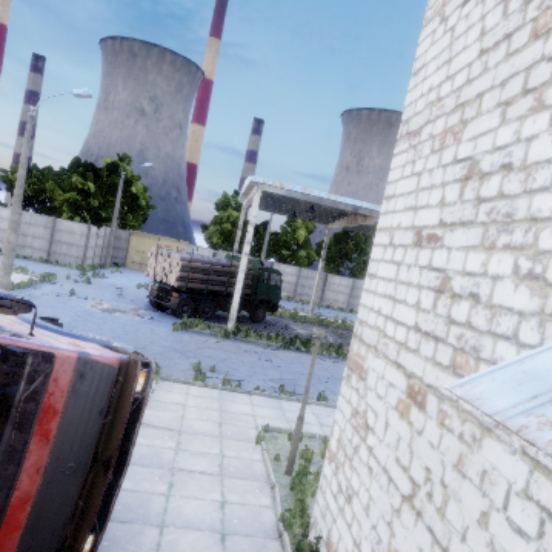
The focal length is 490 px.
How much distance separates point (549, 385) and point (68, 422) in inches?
229

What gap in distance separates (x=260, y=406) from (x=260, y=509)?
607 cm

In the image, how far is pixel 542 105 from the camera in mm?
4353

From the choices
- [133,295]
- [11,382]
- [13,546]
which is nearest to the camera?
[13,546]

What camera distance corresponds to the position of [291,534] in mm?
8413

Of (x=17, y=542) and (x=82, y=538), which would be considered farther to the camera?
(x=82, y=538)

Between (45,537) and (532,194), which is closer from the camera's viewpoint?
(532,194)

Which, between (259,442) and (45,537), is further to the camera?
(259,442)

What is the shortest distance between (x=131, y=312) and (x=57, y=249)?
18907mm

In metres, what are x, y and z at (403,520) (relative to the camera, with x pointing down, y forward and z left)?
(2.67, 5.19, -1.40)

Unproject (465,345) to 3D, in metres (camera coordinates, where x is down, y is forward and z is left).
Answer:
(0.69, 4.74, -1.86)

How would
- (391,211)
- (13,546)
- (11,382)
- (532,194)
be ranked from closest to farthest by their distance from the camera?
(532,194) < (13,546) < (11,382) < (391,211)

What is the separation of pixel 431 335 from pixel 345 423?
9.47 ft

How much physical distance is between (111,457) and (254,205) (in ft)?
65.7

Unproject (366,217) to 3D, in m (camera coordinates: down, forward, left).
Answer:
(-3.44, 29.60, -5.50)

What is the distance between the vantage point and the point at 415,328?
19.4 ft

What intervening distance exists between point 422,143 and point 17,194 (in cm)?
2175

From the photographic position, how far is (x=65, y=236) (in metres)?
41.8

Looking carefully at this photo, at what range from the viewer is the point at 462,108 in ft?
19.5

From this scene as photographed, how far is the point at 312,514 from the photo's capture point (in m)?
8.40

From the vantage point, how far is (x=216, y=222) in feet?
216

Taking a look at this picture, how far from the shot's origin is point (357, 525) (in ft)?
21.0

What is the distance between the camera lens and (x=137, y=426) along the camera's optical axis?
687cm
